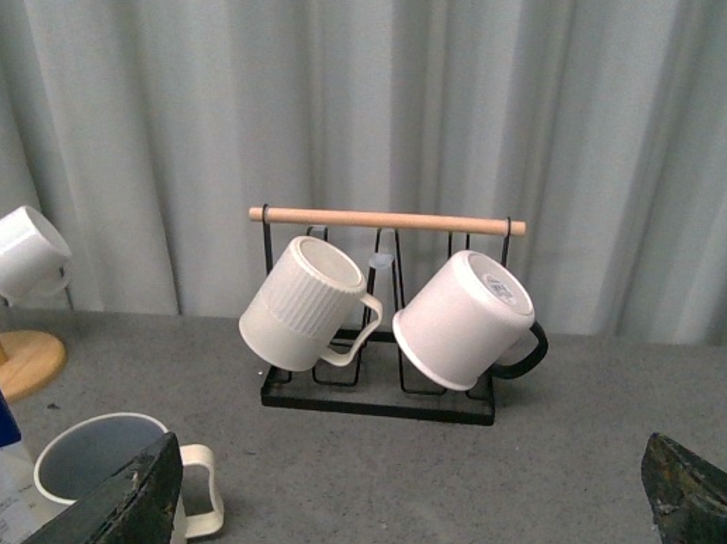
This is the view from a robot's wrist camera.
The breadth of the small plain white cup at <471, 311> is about 11 cm.
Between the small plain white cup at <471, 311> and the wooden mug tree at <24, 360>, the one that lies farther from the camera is the wooden mug tree.
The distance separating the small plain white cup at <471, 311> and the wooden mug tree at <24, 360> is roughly 48 cm.
